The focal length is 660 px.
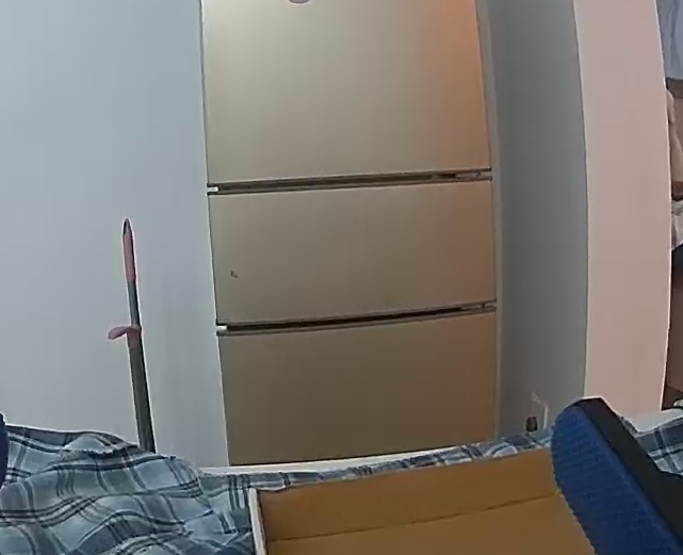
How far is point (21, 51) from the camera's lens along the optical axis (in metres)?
1.468

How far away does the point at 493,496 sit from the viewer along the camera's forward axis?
0.432 meters

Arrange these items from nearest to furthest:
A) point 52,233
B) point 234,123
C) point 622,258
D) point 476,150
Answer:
point 234,123 < point 476,150 < point 622,258 < point 52,233

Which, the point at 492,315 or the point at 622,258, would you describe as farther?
the point at 622,258

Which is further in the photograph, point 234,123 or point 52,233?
point 52,233

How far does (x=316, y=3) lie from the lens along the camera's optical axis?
1095 millimetres

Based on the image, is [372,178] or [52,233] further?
[52,233]

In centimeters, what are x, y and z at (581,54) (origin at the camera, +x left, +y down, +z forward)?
(-52.2, -46.1, 127.8)

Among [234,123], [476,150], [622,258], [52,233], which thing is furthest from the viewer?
[52,233]

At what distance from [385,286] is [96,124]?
34.27 inches

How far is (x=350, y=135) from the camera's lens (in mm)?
1136

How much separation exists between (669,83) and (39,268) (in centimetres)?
187.1

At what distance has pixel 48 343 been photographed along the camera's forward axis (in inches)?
62.20

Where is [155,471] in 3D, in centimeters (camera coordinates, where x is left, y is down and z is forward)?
(14.1, 15.3, 47.8)

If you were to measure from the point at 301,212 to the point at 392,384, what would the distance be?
0.359 metres

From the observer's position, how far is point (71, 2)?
4.834ft

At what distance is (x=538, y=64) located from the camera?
1465mm

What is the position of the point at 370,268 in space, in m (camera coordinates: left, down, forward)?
(-0.051, -0.015, 1.172)

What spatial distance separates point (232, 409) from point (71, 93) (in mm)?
919

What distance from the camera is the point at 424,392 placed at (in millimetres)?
1216

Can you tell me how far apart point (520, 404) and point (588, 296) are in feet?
1.496

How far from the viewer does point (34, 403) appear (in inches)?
62.69

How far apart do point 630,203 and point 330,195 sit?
2.250ft
